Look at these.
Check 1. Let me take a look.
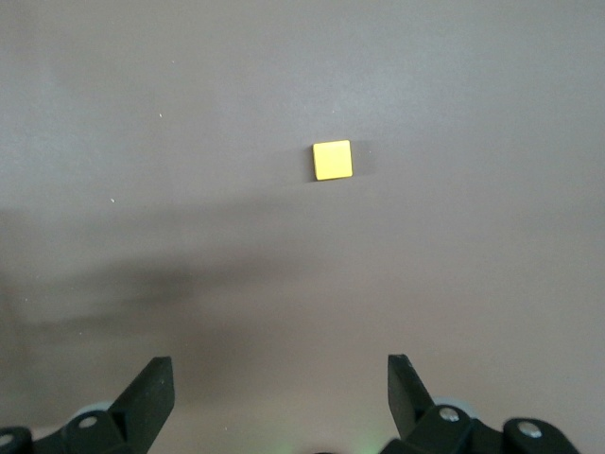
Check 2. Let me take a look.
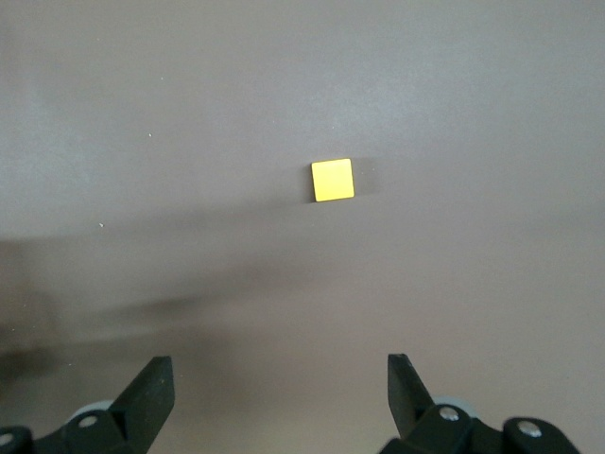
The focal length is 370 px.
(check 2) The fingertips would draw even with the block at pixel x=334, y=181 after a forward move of 0.35 meters.
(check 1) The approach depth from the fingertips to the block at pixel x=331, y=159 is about 0.39 meters.
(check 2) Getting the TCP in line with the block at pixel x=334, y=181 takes 0.05 meters right and 0.08 meters up.
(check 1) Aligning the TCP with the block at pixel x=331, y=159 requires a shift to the right.
